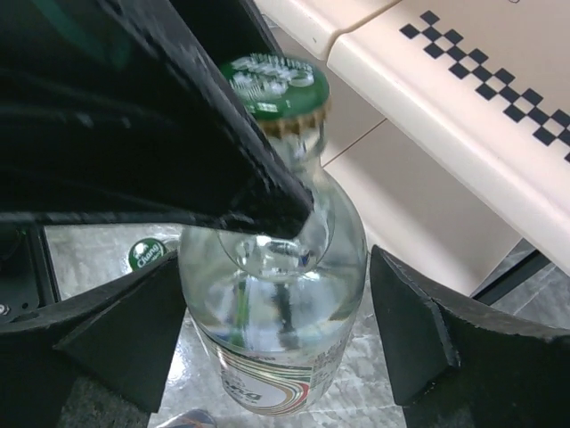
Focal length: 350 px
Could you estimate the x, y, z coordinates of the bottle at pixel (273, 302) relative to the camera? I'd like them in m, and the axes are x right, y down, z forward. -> (-0.005, 0.026, 0.101)
